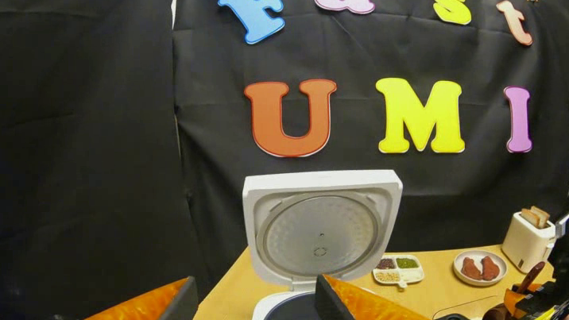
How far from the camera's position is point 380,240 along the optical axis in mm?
365

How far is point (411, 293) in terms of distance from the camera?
0.50m

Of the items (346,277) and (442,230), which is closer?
(346,277)

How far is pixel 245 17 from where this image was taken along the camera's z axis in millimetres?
816

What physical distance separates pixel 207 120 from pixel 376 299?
2.866 feet

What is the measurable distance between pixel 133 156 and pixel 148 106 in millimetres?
201

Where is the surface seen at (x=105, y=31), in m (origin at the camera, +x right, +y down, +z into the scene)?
(-0.544, -0.470, 0.544)

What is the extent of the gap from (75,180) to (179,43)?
0.69 m

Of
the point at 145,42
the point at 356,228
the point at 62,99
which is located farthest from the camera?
the point at 145,42

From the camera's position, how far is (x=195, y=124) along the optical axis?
88.0cm

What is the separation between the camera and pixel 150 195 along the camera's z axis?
75.0 cm

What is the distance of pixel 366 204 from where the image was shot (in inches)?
13.33

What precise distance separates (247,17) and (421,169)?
2.921 feet

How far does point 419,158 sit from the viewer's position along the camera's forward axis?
79.4 cm

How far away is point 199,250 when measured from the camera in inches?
37.15

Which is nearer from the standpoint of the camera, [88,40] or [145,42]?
[88,40]

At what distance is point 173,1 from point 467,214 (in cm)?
150.7

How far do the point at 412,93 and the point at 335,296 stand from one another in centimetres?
85.5

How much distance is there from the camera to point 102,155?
592 mm

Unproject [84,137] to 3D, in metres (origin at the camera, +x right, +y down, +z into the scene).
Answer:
(-0.546, -0.078, 0.538)

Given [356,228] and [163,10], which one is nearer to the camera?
[356,228]

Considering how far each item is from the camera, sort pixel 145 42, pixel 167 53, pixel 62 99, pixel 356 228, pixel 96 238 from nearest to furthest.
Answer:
1. pixel 356 228
2. pixel 62 99
3. pixel 96 238
4. pixel 145 42
5. pixel 167 53

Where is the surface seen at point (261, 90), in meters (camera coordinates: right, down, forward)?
(-0.076, -0.278, 0.855)
